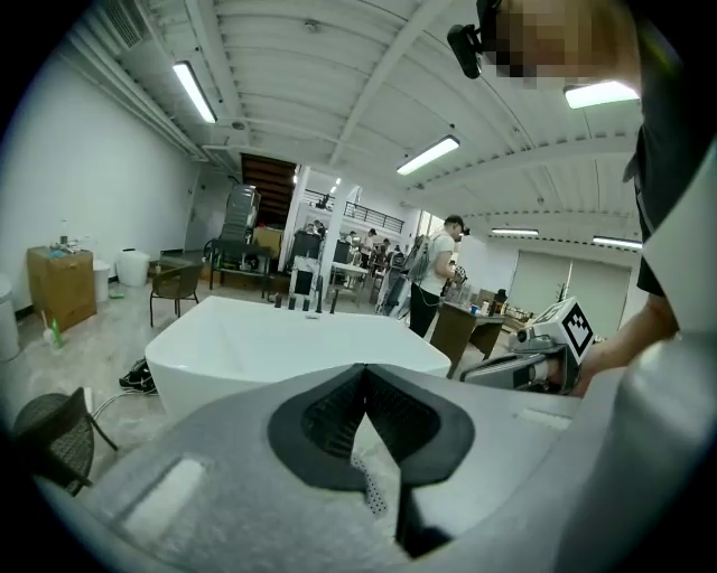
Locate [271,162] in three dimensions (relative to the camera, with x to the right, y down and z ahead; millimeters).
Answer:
(-1839, -2512, 2814)

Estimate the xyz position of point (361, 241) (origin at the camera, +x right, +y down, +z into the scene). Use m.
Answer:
(0.000, -1.056, 4.031)

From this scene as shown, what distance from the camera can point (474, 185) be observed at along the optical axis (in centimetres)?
253.0

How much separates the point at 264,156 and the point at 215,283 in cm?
258.2

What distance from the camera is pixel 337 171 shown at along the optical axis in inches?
115.39

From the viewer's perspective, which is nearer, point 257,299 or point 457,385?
point 457,385

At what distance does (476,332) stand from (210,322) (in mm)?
2790

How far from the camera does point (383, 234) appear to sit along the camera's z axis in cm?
414.6

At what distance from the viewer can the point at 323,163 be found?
9.104 feet

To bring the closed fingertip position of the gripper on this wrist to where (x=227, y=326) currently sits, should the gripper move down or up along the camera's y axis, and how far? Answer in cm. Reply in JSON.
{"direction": "down", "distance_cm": 15.2}

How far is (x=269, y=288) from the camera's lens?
9.550 ft

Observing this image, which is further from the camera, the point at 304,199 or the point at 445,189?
the point at 304,199

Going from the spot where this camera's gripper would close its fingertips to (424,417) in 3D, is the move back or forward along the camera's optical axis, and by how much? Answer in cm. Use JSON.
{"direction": "back", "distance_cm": 5.3}

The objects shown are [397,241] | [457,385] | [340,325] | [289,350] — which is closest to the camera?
[457,385]

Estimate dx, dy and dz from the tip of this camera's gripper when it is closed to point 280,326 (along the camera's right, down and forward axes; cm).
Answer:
(-45.4, 17.7, 76.6)

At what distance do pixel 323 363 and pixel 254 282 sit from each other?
285.3 cm

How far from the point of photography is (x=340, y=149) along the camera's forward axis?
7.593 feet

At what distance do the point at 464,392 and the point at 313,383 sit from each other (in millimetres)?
71

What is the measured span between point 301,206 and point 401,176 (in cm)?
217.8

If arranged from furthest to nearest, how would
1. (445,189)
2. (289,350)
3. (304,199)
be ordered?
1. (304,199)
2. (445,189)
3. (289,350)

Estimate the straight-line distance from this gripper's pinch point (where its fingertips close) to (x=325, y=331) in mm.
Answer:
904

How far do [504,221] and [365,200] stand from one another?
346.4 cm

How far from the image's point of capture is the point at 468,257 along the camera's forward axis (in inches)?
180.69

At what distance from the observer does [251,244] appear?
8.576 ft

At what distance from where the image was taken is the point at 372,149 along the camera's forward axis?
7.718 feet

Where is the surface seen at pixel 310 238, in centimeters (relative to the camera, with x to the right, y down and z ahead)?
(-99.6, -90.9, 323.0)

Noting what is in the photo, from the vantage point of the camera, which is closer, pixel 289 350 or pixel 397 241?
pixel 289 350
